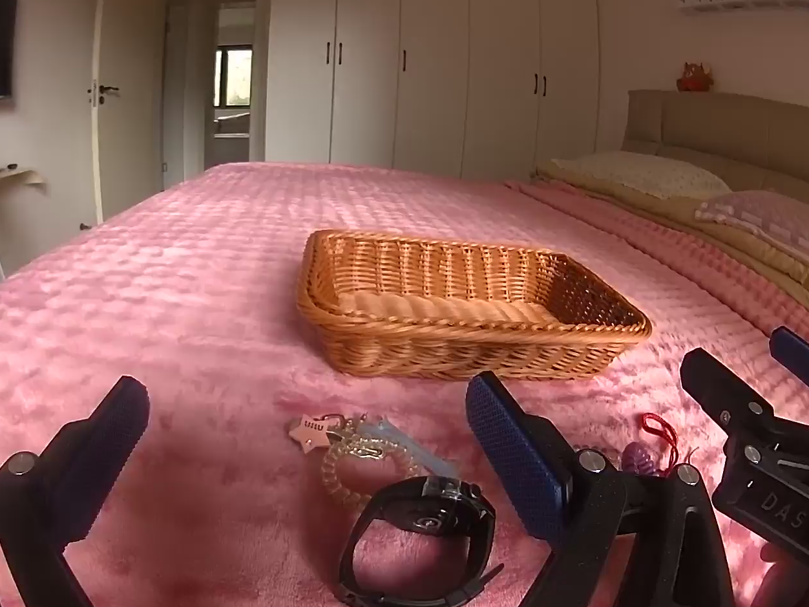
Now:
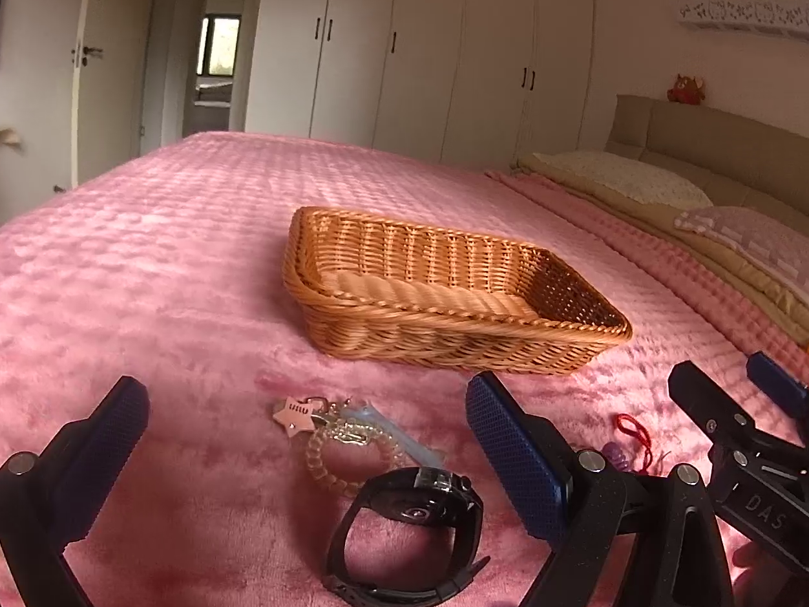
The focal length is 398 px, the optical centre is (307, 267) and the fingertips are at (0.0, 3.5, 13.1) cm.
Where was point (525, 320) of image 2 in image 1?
[539, 326]
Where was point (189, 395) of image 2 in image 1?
[209, 418]
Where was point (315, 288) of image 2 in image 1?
[326, 308]
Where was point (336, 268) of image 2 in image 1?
[353, 289]
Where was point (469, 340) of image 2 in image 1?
[483, 350]
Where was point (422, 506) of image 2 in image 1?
[434, 515]
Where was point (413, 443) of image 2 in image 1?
[428, 455]
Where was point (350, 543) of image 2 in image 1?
[362, 554]
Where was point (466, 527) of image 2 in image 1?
[480, 536]
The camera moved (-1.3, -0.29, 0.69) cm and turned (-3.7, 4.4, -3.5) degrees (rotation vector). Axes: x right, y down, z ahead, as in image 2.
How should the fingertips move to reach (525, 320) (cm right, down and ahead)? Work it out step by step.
In image 1: (539, 326)
Lens distortion: too large to triangulate
Estimated depth ≈ 23.4 cm
Right of the camera ≈ 14.4 cm
Down from the camera ≈ 3.5 cm
Offset = (right, down, depth) − fingertips = (14.4, 3.5, 23.4) − (0.0, 3.5, 13.1) = (14.4, 0.0, 10.3) cm
Between the fingers? no
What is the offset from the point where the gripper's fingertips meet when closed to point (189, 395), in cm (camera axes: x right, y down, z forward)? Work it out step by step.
In image 1: (209, 418)
Lens distortion: small
Corrected for the turn = (209, 418) rotated by (3.7, -4.4, 3.5) degrees = (170, 385)
Parallax in x = 170 − 189 = -19 px
Pixels from centre = 170 − 307 = -137 px
Depth = (focal length × move right − pixels from centre × move ahead) / parallax = (398 × (-1.3) − (-137) × 0.69) / (-19) = (-517.4 − (-94.53)) / (-19) = -422.87 / (-19) = 22.3 cm
Right of the camera ≈ -7.1 cm
Down from the camera ≈ 7.6 cm
Offset = (right, down, depth) − fingertips = (-7.1, 7.6, 22.3) − (0.0, 3.5, 13.1) = (-7.1, 4.1, 9.2) cm
Between the fingers? no
